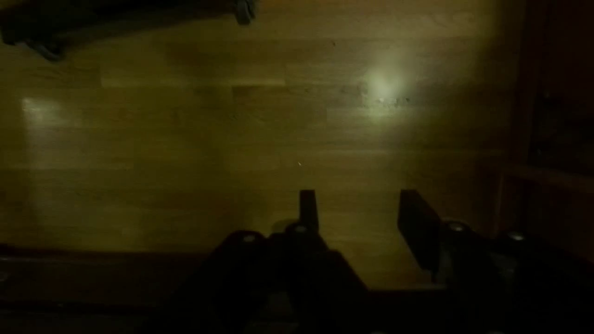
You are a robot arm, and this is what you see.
Q: Please tell me the depth of the spot at (54, 258) as seen from the camera.
A: 904 millimetres
Q: The spot at (46, 24) further away than the spot at (25, 218)? Write 1 for yes and 0 for no.
A: 0
Q: Is the spot at (89, 177) in excess of 500 millimetres from the lens? Write 1 for yes and 0 for no.
A: 1
Q: How far is it from the spot at (372, 64) over to the spot at (352, 22)?
A: 120 millimetres
Q: If I'm looking through this camera, how far away is the spot at (352, 22)?
A: 893 millimetres
